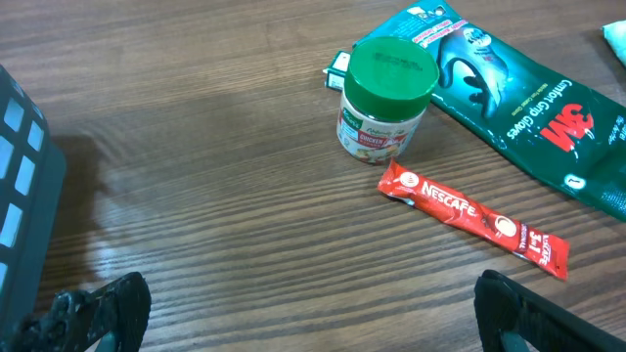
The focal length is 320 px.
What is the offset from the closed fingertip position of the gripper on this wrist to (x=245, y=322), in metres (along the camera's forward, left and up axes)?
(0.126, 0.047, -0.068)

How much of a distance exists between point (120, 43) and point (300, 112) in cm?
22.8

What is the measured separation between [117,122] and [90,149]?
1.35 inches

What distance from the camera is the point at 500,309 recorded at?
3.05 inches

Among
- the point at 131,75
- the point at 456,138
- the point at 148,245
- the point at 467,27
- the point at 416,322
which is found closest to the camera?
the point at 416,322

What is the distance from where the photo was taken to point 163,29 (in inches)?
14.48

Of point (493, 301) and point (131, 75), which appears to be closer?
point (493, 301)

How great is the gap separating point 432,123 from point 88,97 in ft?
1.128

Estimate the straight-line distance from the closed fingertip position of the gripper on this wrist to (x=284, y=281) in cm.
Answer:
14.8

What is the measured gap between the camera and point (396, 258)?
0.245 meters

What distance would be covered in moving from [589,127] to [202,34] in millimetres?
410

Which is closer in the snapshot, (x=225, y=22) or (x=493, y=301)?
(x=493, y=301)

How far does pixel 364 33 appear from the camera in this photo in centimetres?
37.1

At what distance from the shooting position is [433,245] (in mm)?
251

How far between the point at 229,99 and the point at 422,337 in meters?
0.268

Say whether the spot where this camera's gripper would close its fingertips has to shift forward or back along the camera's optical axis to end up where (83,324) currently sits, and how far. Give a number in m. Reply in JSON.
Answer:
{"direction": "back", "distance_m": 0.026}

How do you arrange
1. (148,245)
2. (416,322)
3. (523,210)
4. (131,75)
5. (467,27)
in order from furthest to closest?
1. (467,27)
2. (131,75)
3. (523,210)
4. (148,245)
5. (416,322)

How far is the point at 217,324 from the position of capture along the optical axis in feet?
0.722

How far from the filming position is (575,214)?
26.6cm

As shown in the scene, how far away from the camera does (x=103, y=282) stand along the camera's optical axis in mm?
231

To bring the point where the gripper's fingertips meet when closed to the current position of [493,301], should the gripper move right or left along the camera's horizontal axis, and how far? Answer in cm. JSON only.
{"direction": "right", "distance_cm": 4.7}

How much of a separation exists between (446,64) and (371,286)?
23.3cm

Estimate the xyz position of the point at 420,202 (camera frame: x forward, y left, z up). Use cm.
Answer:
(25.8, -8.6, -2.1)

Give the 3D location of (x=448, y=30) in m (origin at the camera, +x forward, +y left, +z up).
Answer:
(0.347, -0.147, 0.160)

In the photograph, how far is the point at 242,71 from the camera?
337 mm

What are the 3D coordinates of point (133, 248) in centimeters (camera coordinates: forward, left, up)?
(24.4, 14.0, -5.6)

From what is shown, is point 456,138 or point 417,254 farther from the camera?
point 456,138
